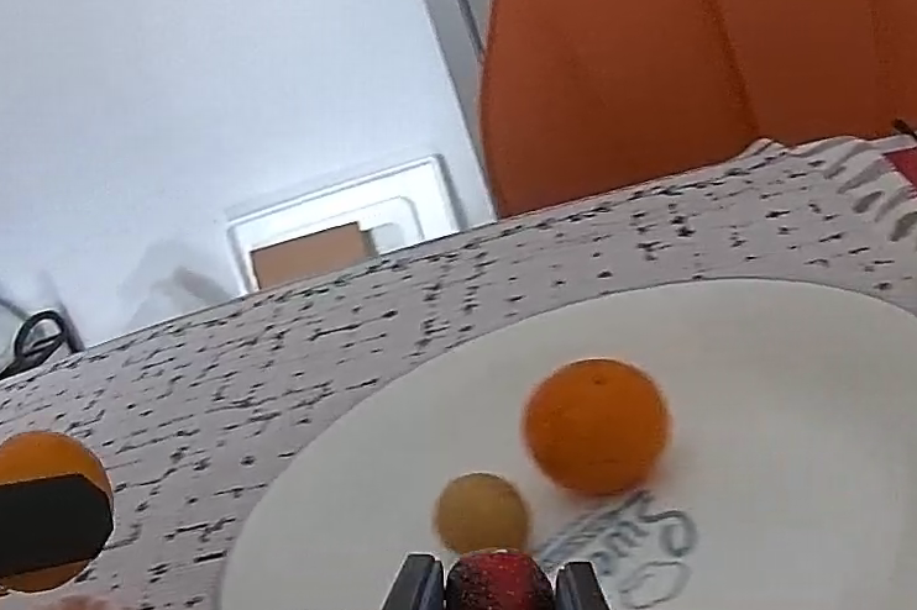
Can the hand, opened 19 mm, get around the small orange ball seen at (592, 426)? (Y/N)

N

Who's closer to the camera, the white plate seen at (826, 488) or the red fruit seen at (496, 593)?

red fruit

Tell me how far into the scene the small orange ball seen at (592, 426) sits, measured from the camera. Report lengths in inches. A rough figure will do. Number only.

10

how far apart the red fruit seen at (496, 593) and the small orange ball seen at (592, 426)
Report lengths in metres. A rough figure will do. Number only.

0.14

